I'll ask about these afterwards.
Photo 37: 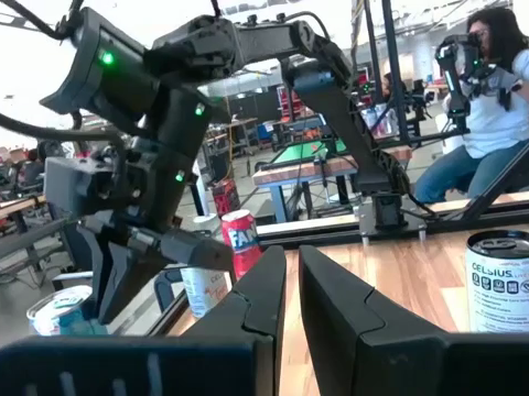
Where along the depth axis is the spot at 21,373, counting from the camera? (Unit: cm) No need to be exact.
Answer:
3 cm
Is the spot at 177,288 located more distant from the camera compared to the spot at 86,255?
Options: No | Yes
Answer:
No
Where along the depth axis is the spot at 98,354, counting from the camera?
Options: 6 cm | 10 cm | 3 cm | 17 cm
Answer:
3 cm
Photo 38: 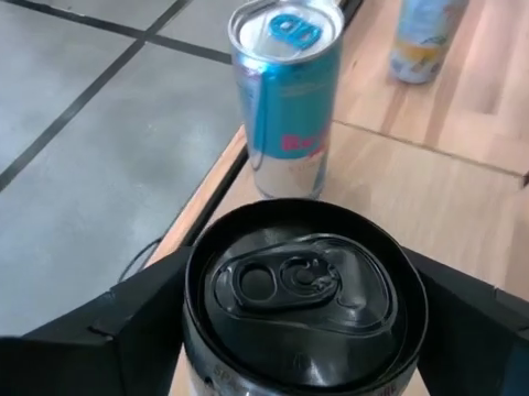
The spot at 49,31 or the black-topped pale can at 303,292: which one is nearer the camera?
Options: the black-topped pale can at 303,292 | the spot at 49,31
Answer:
the black-topped pale can at 303,292
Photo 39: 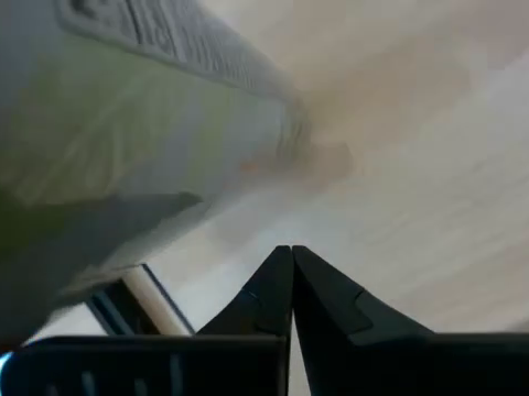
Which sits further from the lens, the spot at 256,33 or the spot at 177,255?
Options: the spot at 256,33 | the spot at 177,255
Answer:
the spot at 177,255
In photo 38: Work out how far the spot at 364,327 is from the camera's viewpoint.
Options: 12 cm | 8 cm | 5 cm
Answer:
8 cm
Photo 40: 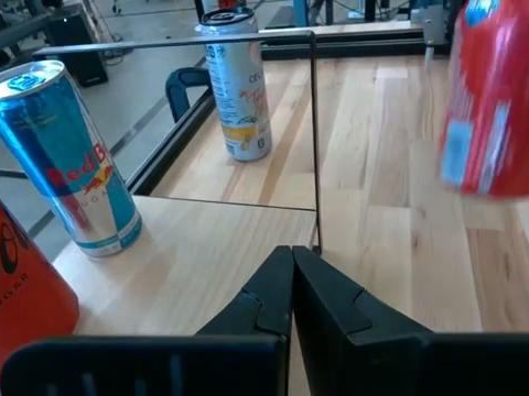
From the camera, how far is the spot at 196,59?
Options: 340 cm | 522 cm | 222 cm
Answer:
340 cm
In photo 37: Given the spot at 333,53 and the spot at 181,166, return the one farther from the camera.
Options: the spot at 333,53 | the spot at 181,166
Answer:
the spot at 333,53
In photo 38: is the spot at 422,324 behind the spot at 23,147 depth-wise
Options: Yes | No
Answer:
No
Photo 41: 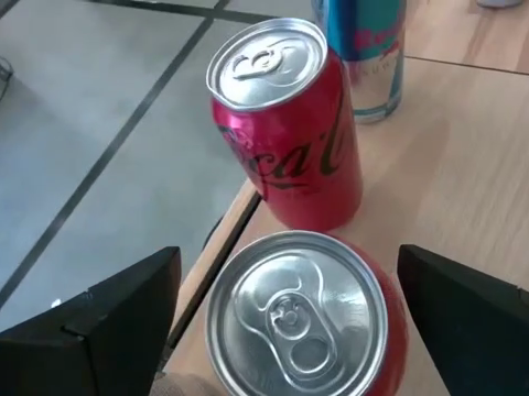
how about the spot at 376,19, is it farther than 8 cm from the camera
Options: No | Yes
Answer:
Yes
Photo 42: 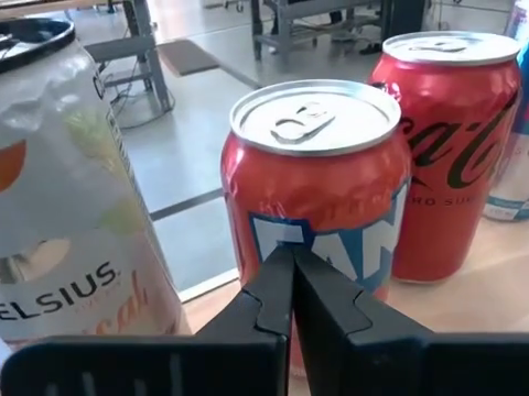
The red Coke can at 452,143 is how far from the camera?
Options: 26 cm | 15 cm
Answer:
15 cm
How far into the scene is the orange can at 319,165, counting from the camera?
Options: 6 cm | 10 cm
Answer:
10 cm
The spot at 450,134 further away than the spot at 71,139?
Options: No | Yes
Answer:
Yes
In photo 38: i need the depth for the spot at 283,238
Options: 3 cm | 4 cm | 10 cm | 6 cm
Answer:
10 cm
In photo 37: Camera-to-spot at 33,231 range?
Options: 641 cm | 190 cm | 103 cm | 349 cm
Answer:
349 cm
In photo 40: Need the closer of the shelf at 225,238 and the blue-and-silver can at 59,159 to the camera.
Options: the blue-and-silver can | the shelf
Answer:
the blue-and-silver can
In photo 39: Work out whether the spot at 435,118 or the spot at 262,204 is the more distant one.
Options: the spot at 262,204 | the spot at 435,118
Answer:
the spot at 262,204
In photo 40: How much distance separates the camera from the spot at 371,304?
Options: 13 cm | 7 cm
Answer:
7 cm
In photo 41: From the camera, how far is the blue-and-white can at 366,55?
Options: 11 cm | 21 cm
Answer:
21 cm
